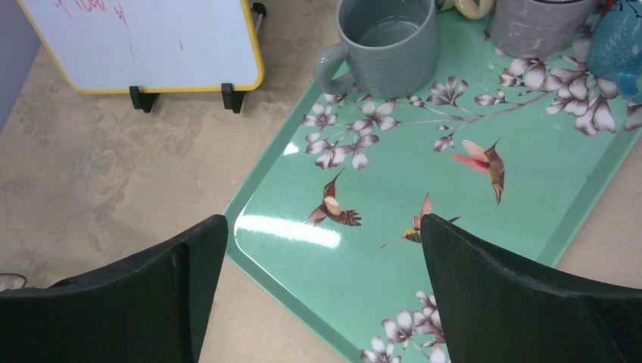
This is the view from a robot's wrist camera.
my fingertips and the blue mug at [614, 63], less than 20 centimeters apart? Reply YES or NO.
Answer:
NO
Which way to the green tray at [350, 285] from the tool tip, left or right?
Answer:
right
Where along the depth axis is the green tray at [350, 285], counting from the camera, in centimetres?
Answer:
roughly 34.2 centimeters
